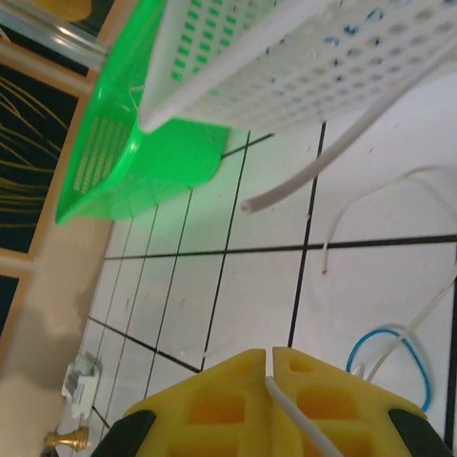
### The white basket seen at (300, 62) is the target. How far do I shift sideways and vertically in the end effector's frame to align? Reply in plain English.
It's 1.5 cm right and 6.6 cm up.

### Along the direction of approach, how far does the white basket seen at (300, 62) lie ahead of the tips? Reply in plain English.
The white basket seen at (300, 62): 11.3 cm.

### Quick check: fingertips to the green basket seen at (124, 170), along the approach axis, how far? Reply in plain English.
Close to 22.9 cm.

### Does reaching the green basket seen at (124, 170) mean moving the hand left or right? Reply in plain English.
For the green basket seen at (124, 170), it's left.

